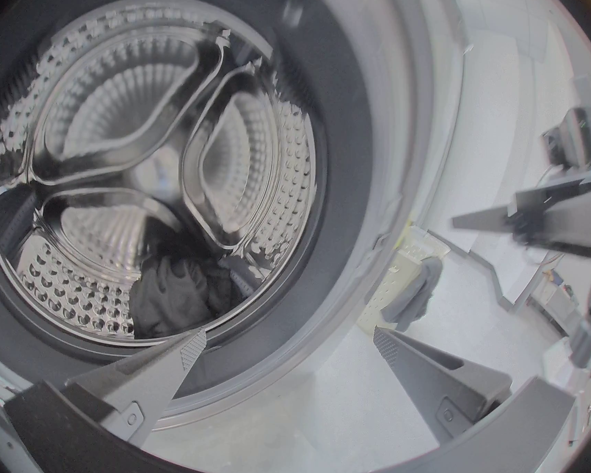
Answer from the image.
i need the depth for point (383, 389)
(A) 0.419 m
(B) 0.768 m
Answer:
(A) 0.419 m
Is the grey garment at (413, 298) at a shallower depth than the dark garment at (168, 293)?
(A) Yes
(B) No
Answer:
(B) No
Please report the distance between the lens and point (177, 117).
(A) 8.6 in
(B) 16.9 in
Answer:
(A) 8.6 in
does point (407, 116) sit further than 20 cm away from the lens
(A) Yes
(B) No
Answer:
(B) No
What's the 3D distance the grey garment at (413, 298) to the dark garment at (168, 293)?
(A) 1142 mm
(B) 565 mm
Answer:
(B) 565 mm
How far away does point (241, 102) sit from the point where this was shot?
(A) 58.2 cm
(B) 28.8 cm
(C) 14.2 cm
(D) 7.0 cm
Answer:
(B) 28.8 cm
